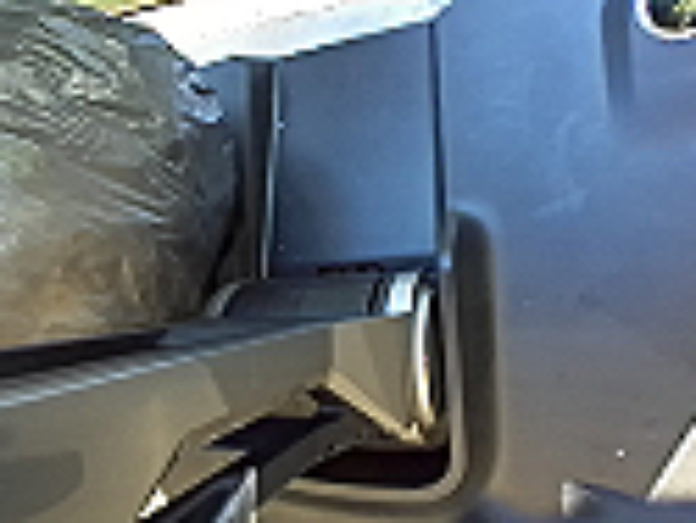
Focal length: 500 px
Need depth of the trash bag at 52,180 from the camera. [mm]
Around 295 mm

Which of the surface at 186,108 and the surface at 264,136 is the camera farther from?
The surface at 264,136

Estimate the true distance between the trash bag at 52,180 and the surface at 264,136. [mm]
Around 261 mm

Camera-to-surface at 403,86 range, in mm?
Around 476 mm

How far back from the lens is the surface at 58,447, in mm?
Around 126 mm

